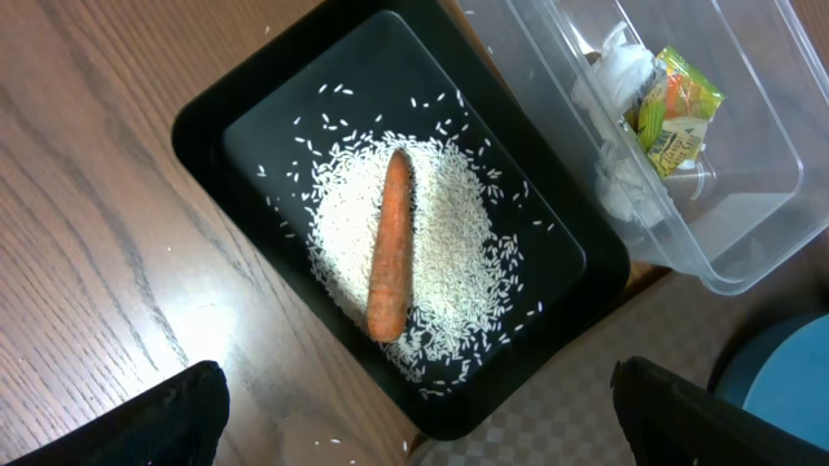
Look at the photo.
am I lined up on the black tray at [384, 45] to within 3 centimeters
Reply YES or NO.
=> NO
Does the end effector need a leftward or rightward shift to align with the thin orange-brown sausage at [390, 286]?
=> left
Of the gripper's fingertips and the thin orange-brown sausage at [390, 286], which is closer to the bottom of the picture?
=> the gripper's fingertips
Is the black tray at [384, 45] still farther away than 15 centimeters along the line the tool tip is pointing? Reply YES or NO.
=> YES
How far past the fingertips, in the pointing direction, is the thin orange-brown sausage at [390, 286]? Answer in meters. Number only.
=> 0.165
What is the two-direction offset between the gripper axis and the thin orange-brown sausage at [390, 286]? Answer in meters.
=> left by 0.017, then down by 0.082
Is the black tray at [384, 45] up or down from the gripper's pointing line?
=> up
